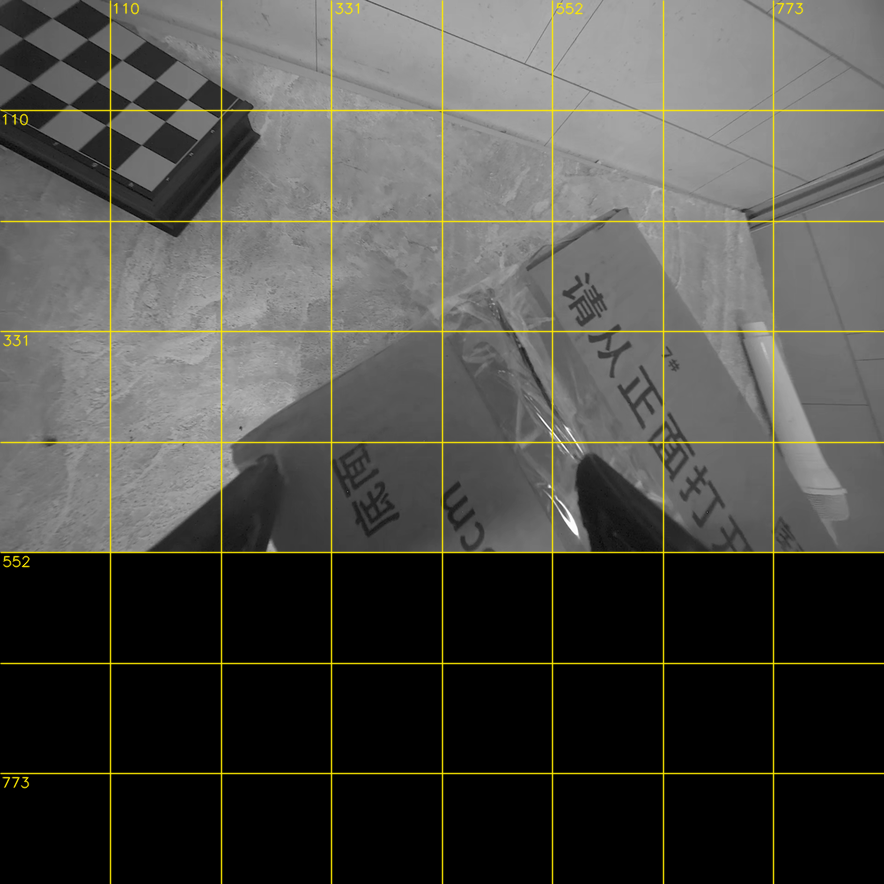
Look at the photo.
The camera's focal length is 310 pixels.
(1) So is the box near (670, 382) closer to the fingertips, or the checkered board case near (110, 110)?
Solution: box
